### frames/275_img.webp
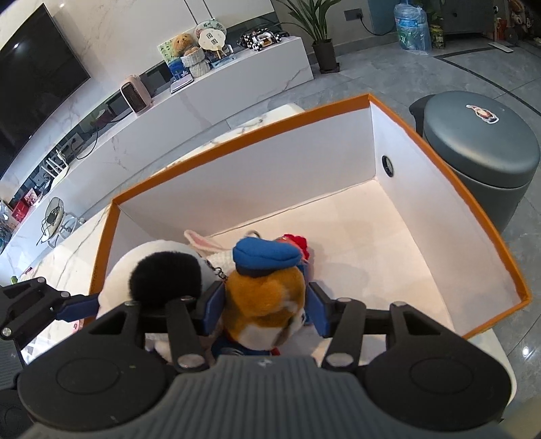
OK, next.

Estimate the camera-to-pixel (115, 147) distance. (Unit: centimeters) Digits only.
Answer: 125.5
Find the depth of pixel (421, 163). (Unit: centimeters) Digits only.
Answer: 15.8
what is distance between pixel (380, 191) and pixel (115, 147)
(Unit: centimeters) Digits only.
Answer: 149.5
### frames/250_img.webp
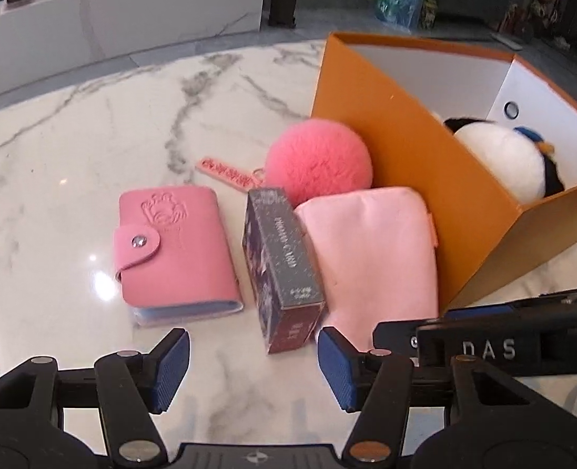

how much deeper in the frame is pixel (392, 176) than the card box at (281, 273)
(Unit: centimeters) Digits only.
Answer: 7.3
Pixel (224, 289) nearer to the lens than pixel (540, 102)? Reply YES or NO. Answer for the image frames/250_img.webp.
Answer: YES.
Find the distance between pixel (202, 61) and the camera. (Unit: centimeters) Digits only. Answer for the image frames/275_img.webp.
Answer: 119.4
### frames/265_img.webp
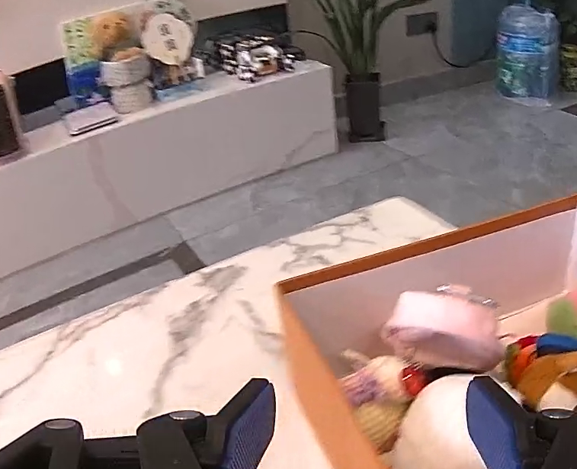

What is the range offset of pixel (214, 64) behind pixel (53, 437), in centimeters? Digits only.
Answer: 171.9
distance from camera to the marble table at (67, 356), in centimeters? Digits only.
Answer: 55.0
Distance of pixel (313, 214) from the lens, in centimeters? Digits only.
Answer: 156.5
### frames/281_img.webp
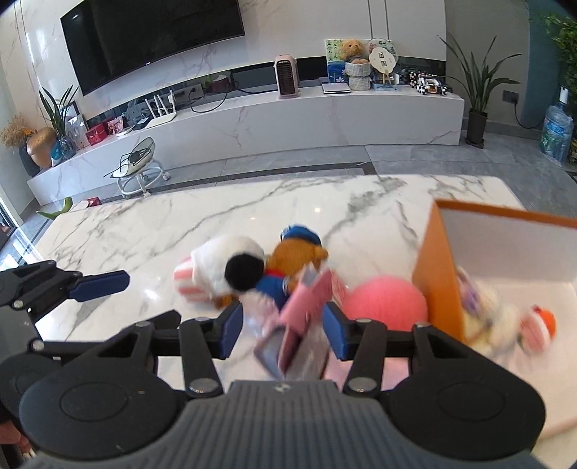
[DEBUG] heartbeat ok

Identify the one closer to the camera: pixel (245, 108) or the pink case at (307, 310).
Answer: pink case at (307, 310)
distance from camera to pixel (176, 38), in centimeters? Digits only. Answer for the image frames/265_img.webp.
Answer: 163.8
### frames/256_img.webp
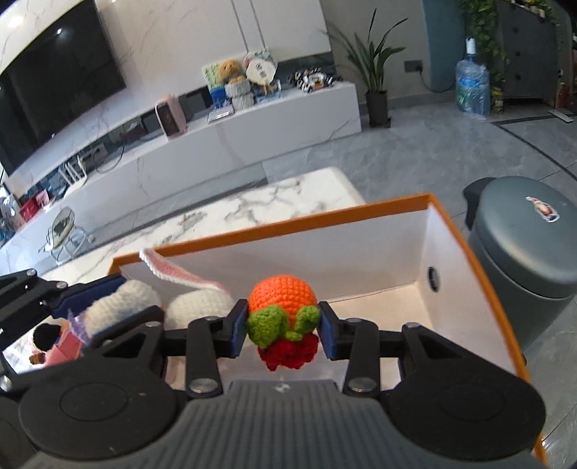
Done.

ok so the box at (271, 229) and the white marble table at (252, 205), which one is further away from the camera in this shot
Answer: white marble table
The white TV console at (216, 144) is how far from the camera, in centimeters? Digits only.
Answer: 133.4
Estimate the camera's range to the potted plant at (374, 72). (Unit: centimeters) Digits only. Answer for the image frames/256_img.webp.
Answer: 126.0
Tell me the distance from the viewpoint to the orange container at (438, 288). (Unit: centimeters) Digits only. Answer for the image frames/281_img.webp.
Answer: 19.3
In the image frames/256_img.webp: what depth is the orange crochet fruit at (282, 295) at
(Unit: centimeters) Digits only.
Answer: 12.1
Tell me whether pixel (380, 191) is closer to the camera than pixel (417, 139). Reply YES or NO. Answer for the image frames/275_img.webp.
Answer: NO.
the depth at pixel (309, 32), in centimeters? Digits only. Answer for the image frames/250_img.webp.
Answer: 169.8
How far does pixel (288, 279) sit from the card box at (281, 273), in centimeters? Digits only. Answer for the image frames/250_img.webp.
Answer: 0.5
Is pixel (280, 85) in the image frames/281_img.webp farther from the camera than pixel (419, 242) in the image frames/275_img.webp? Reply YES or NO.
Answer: YES.
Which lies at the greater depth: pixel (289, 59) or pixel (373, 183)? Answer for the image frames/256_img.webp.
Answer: pixel (289, 59)
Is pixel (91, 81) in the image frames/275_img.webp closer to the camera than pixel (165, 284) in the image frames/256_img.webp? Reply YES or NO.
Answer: NO.
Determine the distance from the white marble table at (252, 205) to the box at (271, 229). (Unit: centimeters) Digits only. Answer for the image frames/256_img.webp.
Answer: 24.5
